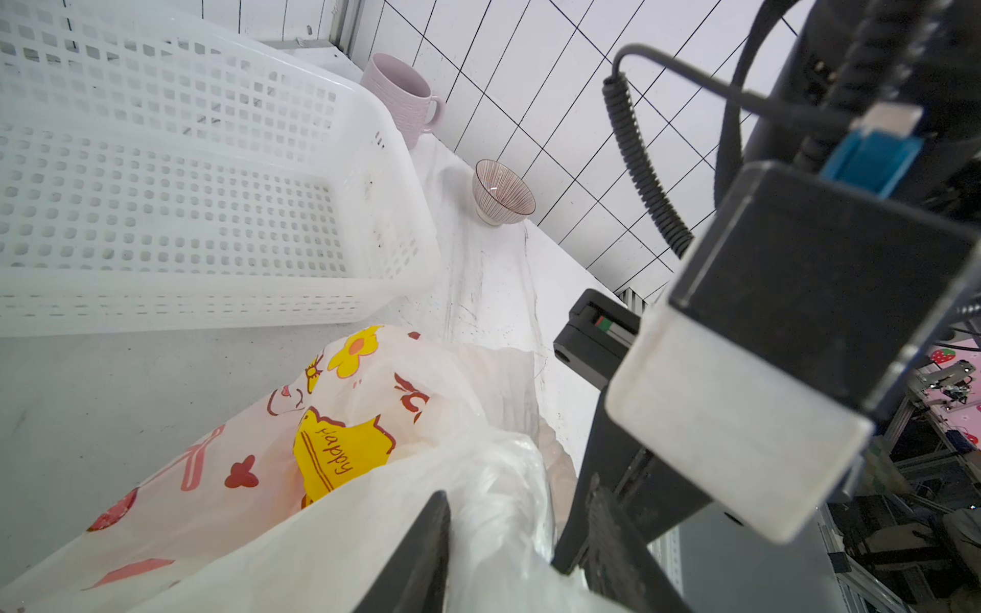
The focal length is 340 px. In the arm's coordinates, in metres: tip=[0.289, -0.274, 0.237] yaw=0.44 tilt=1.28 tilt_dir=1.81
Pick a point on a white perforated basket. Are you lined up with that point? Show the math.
White perforated basket: pixel (212, 194)
Spot straight below the gripper: (508, 502)
Gap right in the picture ≈ -0.201 m
Gap up in the picture ≈ 0.271 m
Picture right, in the arm's axes = (cos(yaw), sin(yaw)) = (cos(0.44), sin(0.44)) = (0.905, 0.426)
Picture up, in the arm's axes = (-sin(yaw), cos(yaw)) = (-0.426, 0.905)
Move = gap right * picture right + gap up * picture up = -0.201 * (0.905, 0.426) + 0.271 * (-0.426, 0.905) = (-0.297, 0.160) m
Goal = tip + move = (0.289, -0.274) + (-0.297, 0.160) = (-0.008, -0.114) m
Length of the move = sqrt((-0.297)^2 + 0.160^2) = 0.337 m
Lined up (within 0.02 m)? 0.337 >= 0.02, so no
